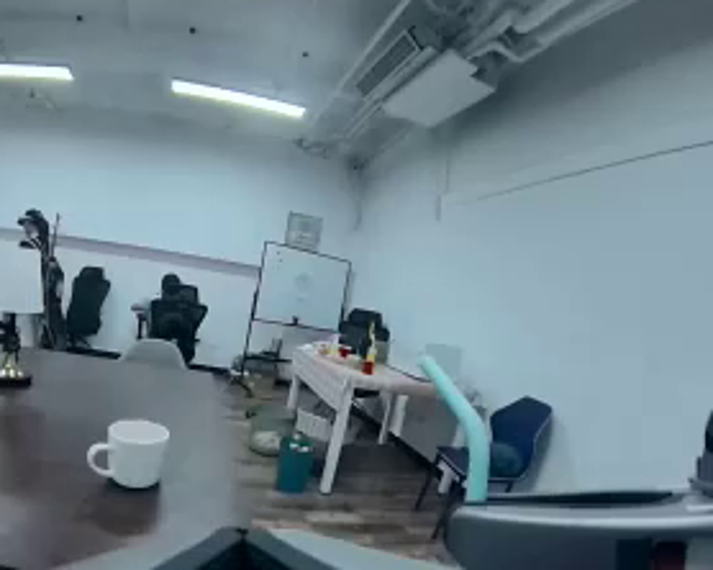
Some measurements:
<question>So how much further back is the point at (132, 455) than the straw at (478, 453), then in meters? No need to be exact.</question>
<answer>0.3m</answer>
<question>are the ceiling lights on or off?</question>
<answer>the ceiling lights are on.</answer>
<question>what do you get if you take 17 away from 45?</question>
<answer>45 minus 17 is 28.</answer>
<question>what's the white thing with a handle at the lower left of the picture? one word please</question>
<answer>mug</answer>
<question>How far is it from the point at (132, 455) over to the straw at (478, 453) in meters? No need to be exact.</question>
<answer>0.5m</answer>
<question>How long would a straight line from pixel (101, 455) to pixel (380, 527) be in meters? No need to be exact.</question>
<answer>1.8m</answer>
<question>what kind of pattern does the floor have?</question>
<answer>it has a wood-plank look with streaks of lighter and darker brown.</answer>
